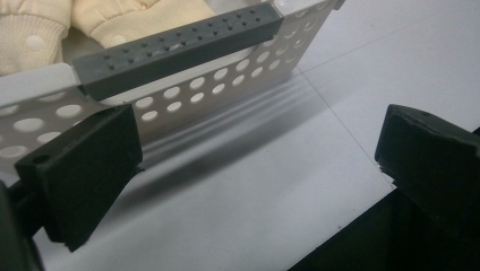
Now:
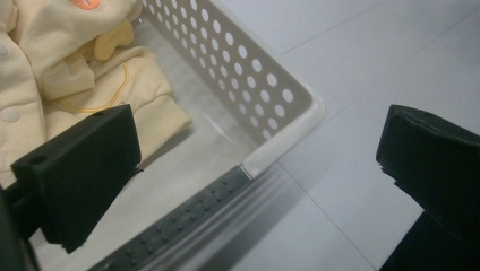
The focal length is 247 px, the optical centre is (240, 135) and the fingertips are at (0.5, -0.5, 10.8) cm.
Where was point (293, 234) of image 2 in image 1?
[310, 139]
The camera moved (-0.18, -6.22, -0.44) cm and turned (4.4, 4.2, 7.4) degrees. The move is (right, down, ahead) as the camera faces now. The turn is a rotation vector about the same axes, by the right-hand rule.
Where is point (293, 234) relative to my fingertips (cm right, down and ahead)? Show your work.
Same point in image 1: (310, 139)
Lens distortion: small
Corrected for the turn = (310, 139) rotated by (-4.4, -4.2, -7.4) degrees = (292, 150)
Parallax in y = 150 - 234 = -84 px
Pixels from centre = 150 - 135 = 15 px
Depth = (focal length * move down - pixels from centre * move ahead) / parallax = (247 * (-6.22) - 15 * (-0.44)) / (-84) = (-1536.34 - (-6.6)) / (-84) = -1529.74 / (-84) = 18.2 cm
Right of the camera = (x - centre x) * depth / focal length = (293 - 240) * 18.2 / 247 = 3.9 cm
Down from the camera = (y - centre y) * depth / focal length = (234 - 135) * 18.2 / 247 = 7.3 cm
From the fingertips = (right, down, depth) - fingertips = (3.9, 7.3, 18.2) - (0.5, -0.5, 10.8) = (3.4, 7.8, 7.4) cm
Would the fingertips close on that exact spot? no
